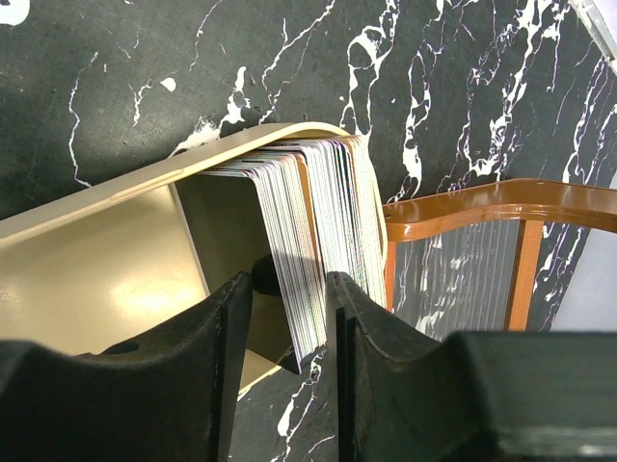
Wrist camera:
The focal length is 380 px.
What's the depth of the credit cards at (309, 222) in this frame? around 14.6 centimeters
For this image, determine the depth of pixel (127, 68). around 15.1 centimeters
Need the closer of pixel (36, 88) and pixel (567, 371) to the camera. pixel (567, 371)
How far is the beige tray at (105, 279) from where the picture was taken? around 16.1 centimeters
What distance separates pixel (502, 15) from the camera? around 26.4 centimeters
